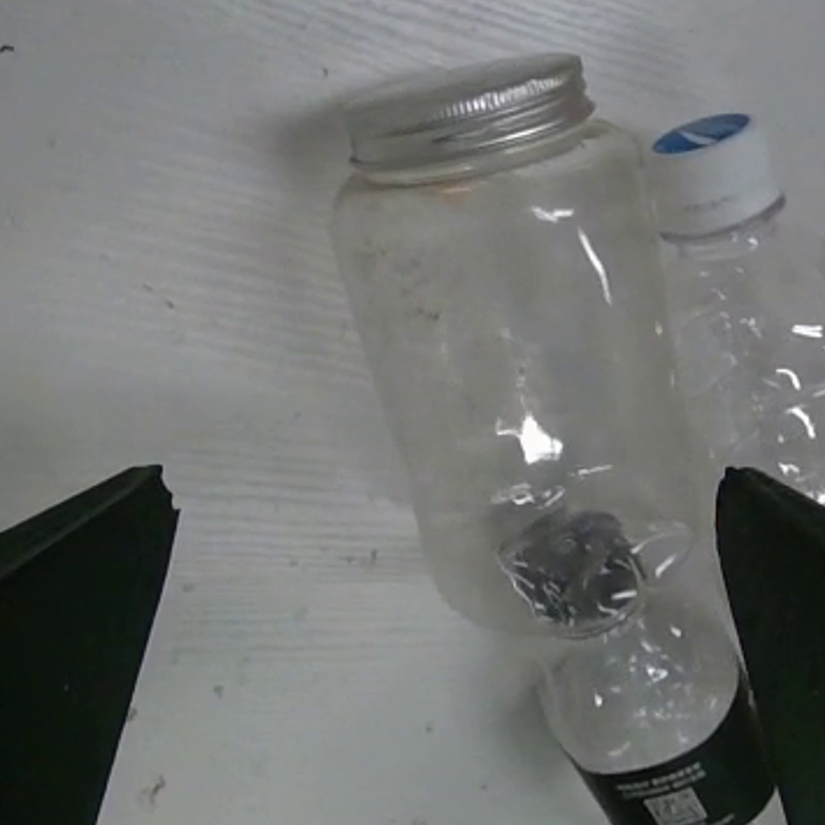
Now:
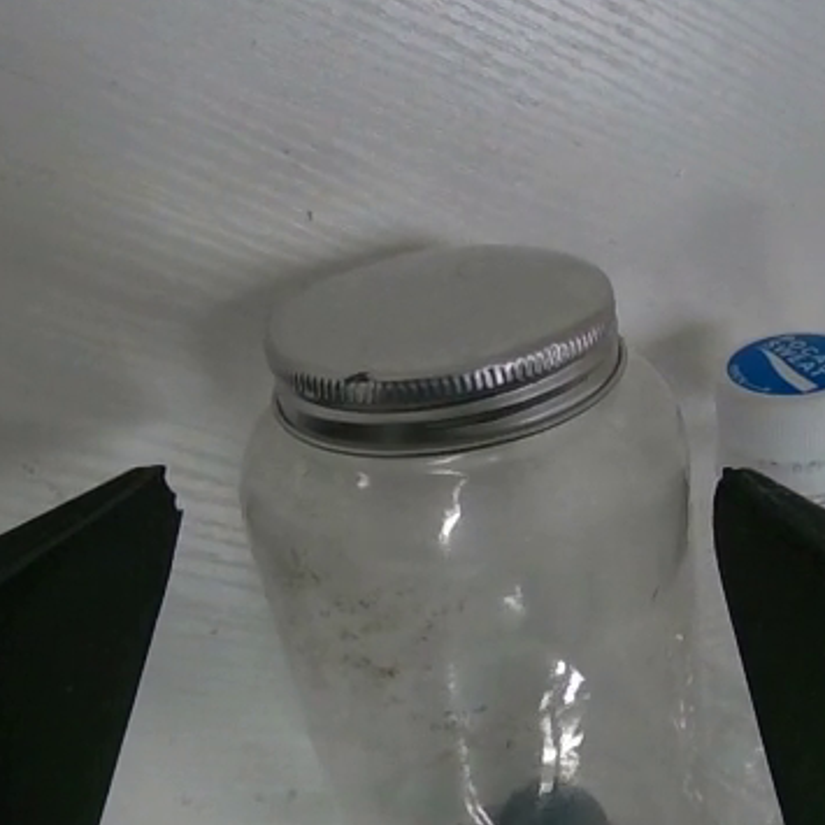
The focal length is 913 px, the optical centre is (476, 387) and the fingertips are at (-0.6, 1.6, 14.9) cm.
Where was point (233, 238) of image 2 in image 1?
[277, 93]
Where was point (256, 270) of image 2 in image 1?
[303, 106]
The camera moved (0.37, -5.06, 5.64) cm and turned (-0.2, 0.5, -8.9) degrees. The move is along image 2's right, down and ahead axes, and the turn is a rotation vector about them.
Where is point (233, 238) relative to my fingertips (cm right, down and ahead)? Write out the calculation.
Match in image 1: (277, 93)
Lens distortion: small
With the camera's turn undone = (277, 93) rotated by (0.2, -0.5, 8.9) degrees = (317, 61)
Disparity in y = 61 - 238 = -177 px
Pixels from centre = 61 - 387 = -326 px
Depth = (focal length * move down - pixels from centre * move ahead) / disparity = (913 * (-5.06) - (-326) * 5.64) / (-177) = (-4619.78 - (-1838.64)) / (-177) = -2781.14 / (-177) = 15.7 cm
Right of the camera = (x - centre x) * depth / focal length = (233 - 476) * 15.7 / 913 = -4.2 cm
Down from the camera = (y - centre y) * depth / focal length = (238 - 387) * 15.7 / 913 = -2.6 cm
Offset = (right, down, depth) - fingertips = (-4.2, -2.6, 15.7) - (-0.6, 1.6, 14.9) = (-3.6, -4.2, 0.8) cm
Between the fingers? no
